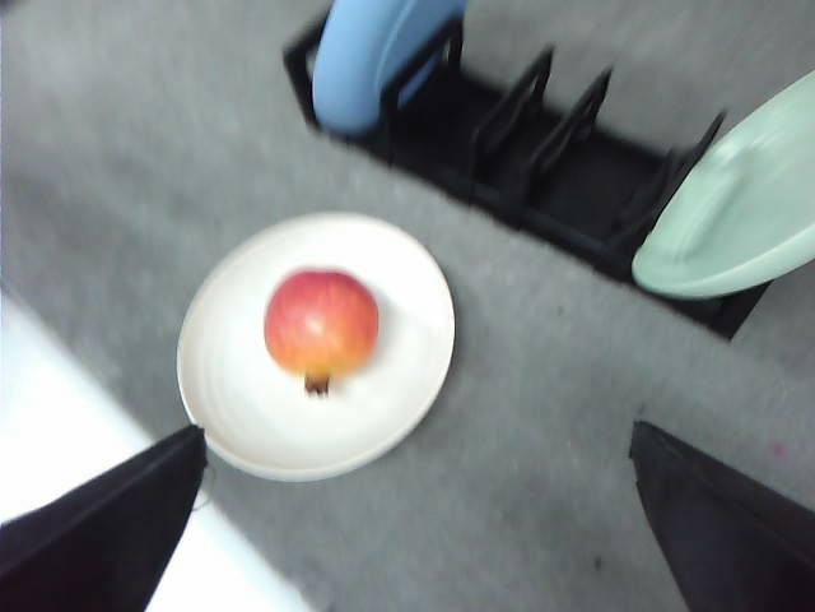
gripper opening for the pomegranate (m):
0.074
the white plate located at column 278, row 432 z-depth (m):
0.396
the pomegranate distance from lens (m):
0.361
